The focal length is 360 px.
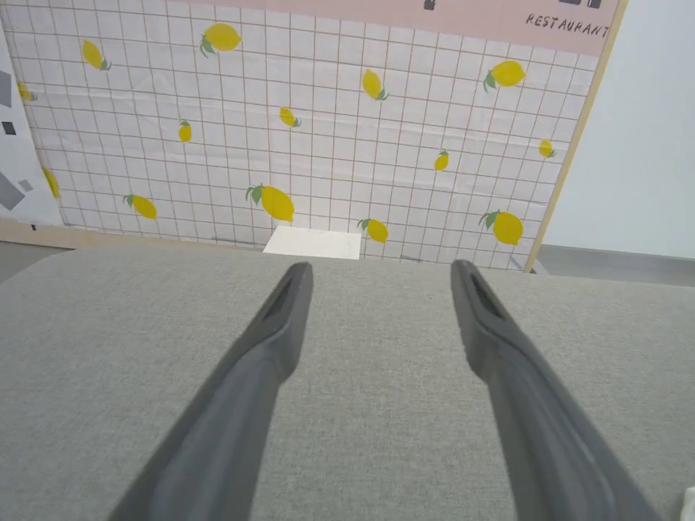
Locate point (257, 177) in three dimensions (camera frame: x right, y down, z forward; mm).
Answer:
(-216, -202, 865)

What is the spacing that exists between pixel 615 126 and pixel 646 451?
1023 mm

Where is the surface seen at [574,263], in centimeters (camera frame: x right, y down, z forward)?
(72.4, 0.8, 108.5)

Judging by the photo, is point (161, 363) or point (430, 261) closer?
point (161, 363)

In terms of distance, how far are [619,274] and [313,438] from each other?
1.18 metres

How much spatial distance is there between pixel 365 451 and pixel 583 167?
1091 millimetres

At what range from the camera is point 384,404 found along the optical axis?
229 millimetres

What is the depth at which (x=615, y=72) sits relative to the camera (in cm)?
84.3

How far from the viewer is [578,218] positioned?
105.8cm

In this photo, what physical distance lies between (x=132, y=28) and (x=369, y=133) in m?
0.53

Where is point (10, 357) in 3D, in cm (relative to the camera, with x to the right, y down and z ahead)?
(-23.8, 6.9, 25.6)

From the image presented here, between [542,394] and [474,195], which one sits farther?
[474,195]

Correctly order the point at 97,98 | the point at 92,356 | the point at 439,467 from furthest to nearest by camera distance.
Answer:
the point at 97,98 → the point at 92,356 → the point at 439,467

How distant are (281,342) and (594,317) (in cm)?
35.2

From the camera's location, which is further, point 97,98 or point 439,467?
point 97,98

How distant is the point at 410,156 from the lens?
0.81 metres

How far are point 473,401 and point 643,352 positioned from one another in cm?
17.6

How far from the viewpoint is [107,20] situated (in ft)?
2.33

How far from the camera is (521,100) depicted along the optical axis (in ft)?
2.41

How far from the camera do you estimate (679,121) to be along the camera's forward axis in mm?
889

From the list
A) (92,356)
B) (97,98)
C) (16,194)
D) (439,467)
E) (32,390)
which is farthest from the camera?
(16,194)

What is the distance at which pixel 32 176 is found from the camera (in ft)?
2.93

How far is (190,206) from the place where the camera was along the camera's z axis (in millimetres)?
916
